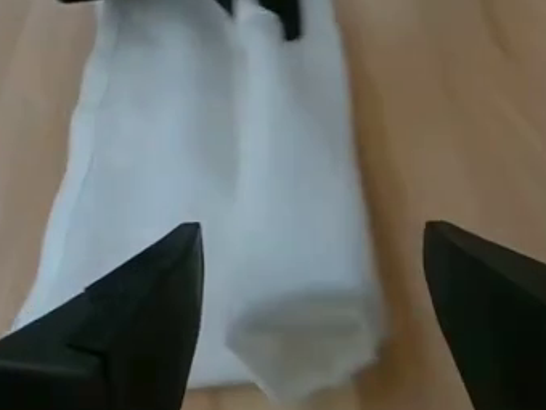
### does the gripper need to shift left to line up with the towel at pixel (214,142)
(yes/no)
Yes.

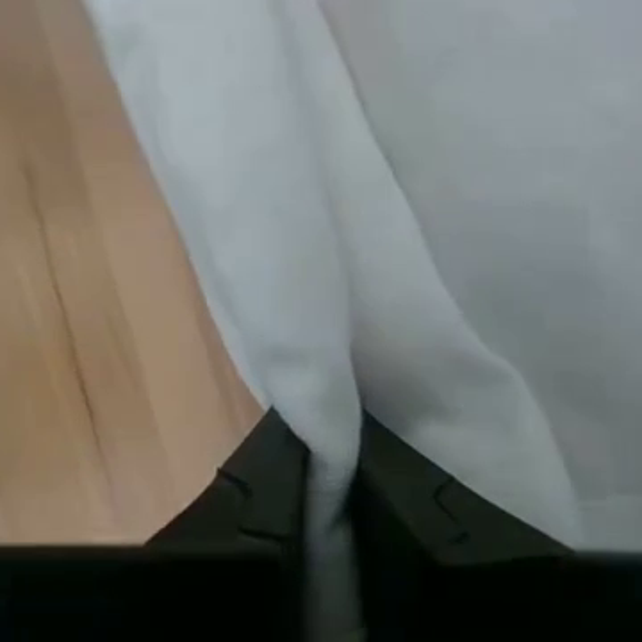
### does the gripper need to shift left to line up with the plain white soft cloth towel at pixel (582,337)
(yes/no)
No.

